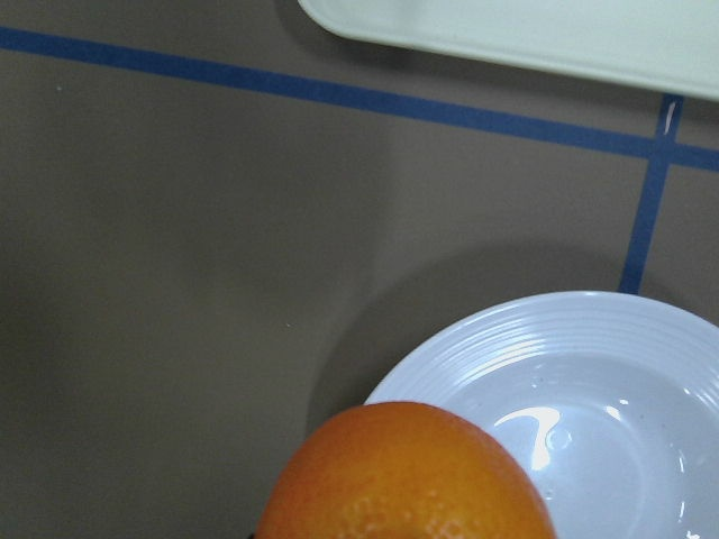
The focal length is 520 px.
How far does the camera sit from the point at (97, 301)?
261 mm or so.
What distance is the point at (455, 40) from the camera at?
I'd estimate 238 mm.
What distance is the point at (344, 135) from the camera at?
About 249 mm from the camera.
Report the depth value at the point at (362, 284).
The point at (362, 284) sits about 256 mm away.
